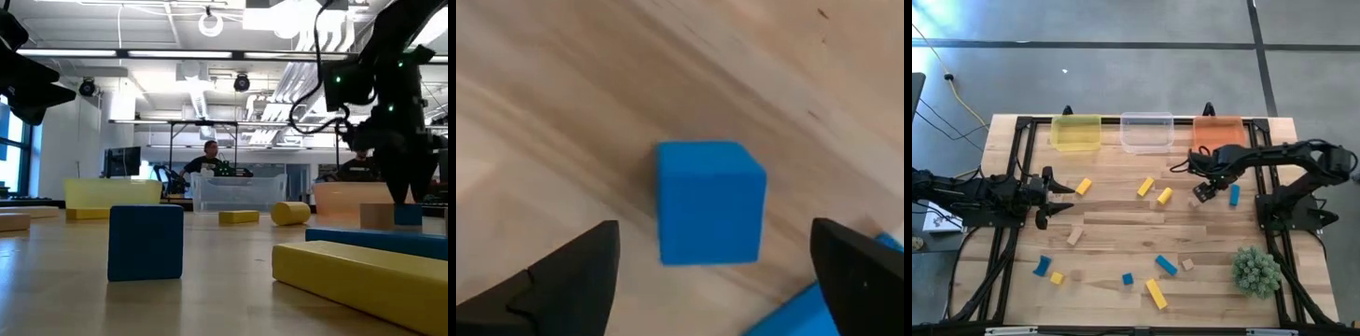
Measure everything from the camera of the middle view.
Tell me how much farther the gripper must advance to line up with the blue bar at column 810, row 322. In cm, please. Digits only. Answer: 2.4
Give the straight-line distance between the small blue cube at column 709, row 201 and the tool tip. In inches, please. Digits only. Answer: 0.4
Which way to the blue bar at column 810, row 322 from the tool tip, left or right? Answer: right
